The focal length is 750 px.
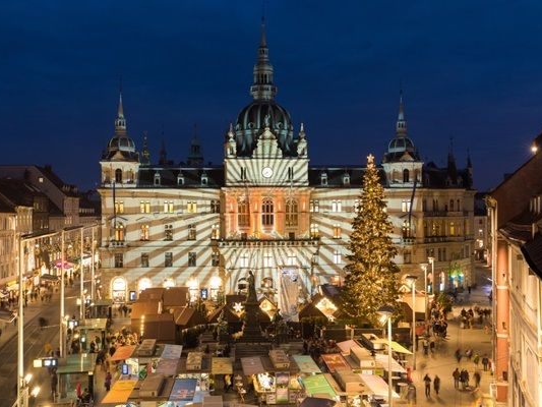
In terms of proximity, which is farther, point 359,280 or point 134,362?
point 359,280

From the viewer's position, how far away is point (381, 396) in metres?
34.5

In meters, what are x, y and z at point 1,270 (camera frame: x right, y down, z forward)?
(-28.20, 6.97, 78.67)

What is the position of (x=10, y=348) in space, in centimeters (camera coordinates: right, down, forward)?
(-1831, 1019, 5287)

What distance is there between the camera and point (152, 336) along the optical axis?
152ft

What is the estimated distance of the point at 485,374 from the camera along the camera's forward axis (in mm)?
43718

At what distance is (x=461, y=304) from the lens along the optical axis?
76.3m

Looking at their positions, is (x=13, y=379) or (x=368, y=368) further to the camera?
(x=13, y=379)

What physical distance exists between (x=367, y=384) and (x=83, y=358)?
13843 millimetres

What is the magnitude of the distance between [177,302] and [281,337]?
11.3 metres

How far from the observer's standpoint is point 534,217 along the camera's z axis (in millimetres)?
24611

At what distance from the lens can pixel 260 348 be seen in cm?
4662

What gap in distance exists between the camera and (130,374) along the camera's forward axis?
37168mm

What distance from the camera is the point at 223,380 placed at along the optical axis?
41.2m

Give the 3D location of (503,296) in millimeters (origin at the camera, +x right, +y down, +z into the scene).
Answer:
(11933, 4769, 38715)

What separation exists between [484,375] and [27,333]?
3478 cm

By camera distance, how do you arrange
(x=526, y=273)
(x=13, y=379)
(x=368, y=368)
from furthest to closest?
1. (x=13, y=379)
2. (x=368, y=368)
3. (x=526, y=273)

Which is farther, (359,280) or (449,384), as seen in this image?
(359,280)

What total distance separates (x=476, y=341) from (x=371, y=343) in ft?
51.4

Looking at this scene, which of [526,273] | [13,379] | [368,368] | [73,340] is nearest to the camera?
[526,273]

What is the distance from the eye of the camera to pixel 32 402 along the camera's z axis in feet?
125

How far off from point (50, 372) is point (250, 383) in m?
13.0

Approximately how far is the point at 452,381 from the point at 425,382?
10.7ft
